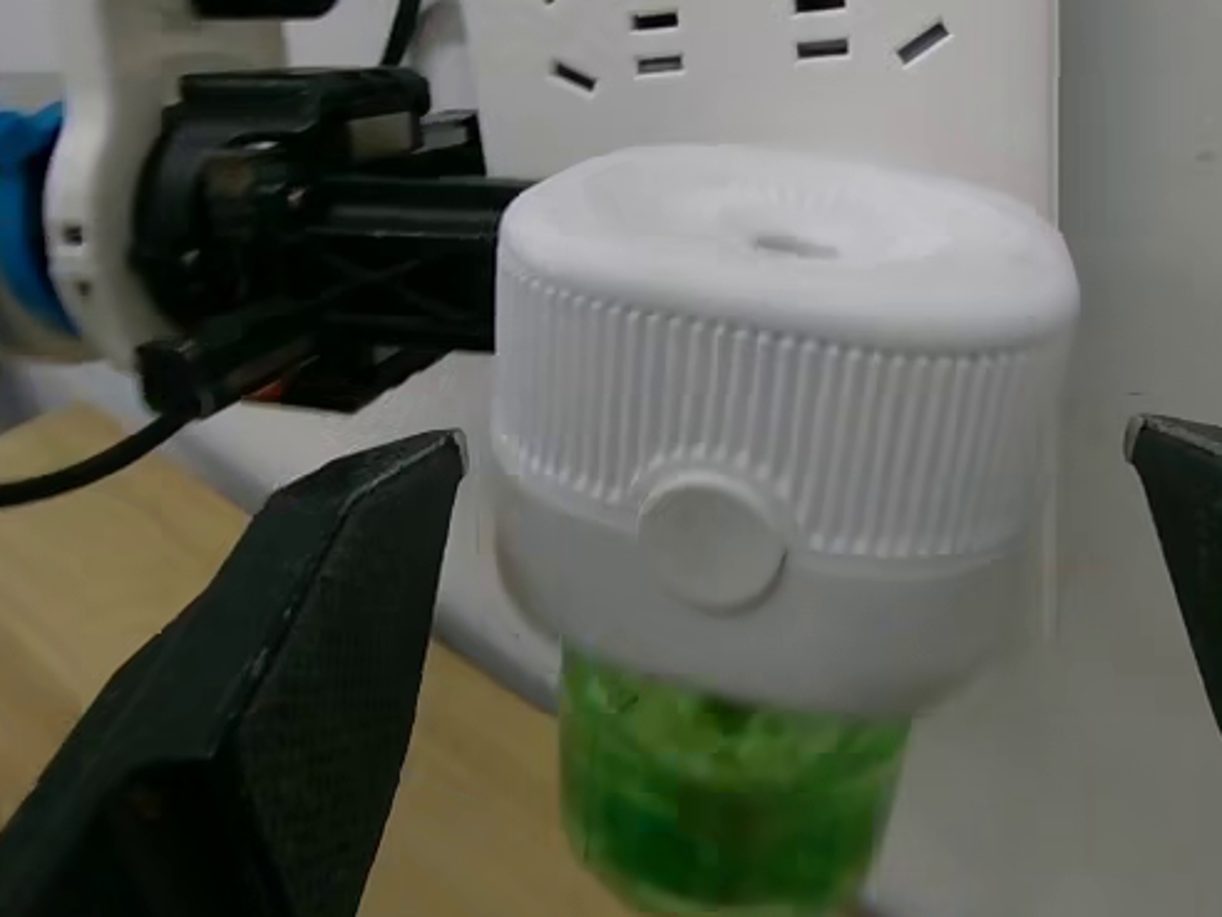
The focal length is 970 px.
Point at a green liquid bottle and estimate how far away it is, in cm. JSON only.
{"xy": [719, 781], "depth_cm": 9.9}
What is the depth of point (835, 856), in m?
0.108
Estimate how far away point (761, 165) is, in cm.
11.7
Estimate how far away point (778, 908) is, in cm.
10.7
